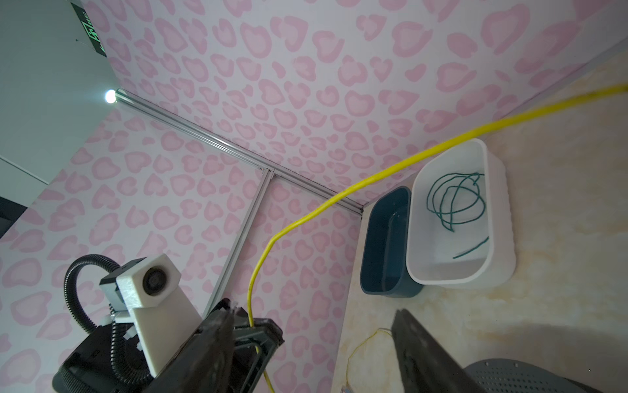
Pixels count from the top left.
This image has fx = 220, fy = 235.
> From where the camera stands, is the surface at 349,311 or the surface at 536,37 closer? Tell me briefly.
The surface at 536,37, it seems.
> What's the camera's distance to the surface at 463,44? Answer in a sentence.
The depth is 37.2 cm.
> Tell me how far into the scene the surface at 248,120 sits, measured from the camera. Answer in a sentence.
I'd say 69.9 cm.
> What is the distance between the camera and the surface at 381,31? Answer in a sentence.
The depth is 39.5 cm.
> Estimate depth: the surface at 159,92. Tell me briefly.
Maybe 71.3 cm.
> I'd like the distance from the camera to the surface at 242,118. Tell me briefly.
Roughly 70.0 cm.
